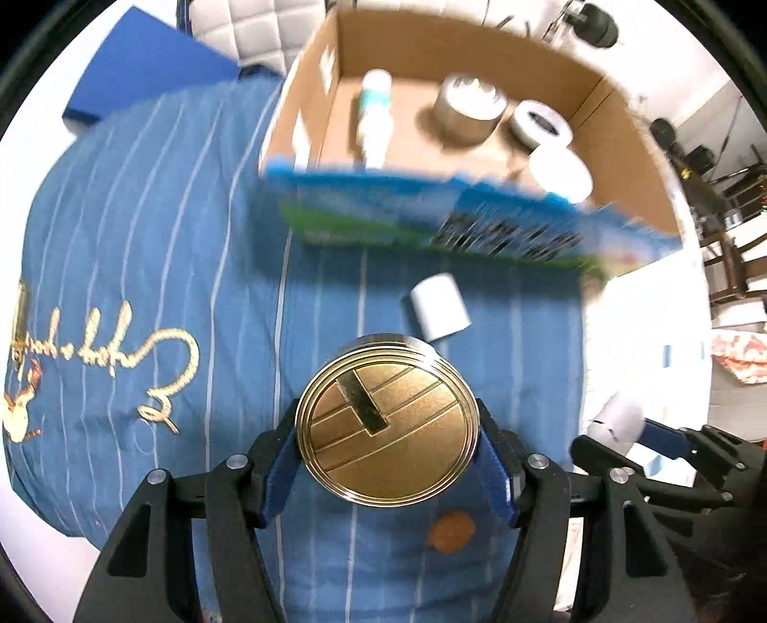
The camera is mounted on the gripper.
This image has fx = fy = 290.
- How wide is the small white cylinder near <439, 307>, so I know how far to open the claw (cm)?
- 3.8 centimeters
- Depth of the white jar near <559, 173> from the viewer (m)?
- 0.217 meters
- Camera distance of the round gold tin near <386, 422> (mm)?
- 94 millimeters
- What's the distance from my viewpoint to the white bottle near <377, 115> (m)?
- 0.223 meters
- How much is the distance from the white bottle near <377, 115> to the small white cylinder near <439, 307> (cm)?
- 18.5 centimeters
